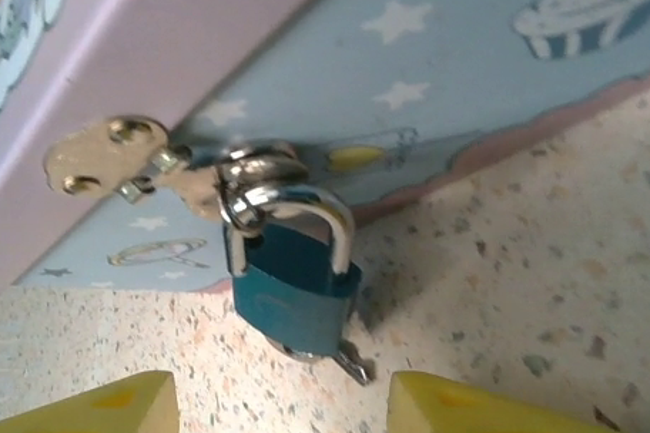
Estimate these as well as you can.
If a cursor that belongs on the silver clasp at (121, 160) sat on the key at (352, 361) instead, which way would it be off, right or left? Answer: right
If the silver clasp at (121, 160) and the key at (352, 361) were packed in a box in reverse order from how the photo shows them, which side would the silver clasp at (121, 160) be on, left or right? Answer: right
